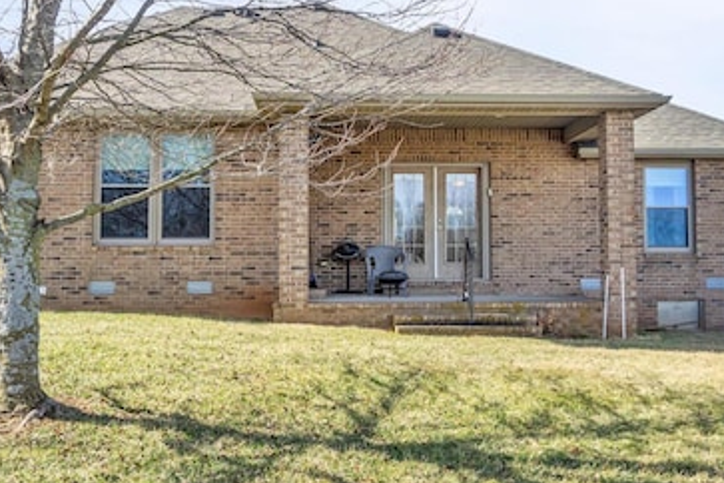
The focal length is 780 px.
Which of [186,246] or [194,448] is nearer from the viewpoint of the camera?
[194,448]

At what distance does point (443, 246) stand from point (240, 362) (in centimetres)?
648

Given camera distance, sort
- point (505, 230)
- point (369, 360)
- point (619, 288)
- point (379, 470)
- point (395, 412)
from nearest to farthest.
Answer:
1. point (379, 470)
2. point (395, 412)
3. point (369, 360)
4. point (619, 288)
5. point (505, 230)

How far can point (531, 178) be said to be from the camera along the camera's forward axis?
13242 mm

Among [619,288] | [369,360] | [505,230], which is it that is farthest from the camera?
[505,230]

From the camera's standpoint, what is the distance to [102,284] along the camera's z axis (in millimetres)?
11356

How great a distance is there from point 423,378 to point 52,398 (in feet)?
10.9

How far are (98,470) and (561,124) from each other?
399 inches

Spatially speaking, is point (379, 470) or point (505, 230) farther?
point (505, 230)

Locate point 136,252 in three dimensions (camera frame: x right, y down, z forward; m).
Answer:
(-3.37, 0.17, 11.42)

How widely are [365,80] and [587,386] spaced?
3.43 meters

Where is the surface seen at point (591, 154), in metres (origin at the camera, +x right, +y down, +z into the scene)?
(3.62, -1.41, 13.11)

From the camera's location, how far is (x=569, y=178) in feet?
43.8

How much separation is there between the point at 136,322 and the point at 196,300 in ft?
5.85

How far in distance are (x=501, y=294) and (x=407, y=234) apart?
5.80ft

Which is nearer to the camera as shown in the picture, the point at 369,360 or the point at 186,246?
the point at 369,360

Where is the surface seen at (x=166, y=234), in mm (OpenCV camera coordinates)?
(-2956, -100, 11597)

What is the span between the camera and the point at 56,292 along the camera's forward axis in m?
11.3

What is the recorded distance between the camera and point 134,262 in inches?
449

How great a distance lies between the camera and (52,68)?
16.4 ft

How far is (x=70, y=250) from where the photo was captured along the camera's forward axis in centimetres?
1129

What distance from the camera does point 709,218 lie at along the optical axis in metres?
14.3

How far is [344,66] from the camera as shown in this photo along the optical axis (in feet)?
20.1
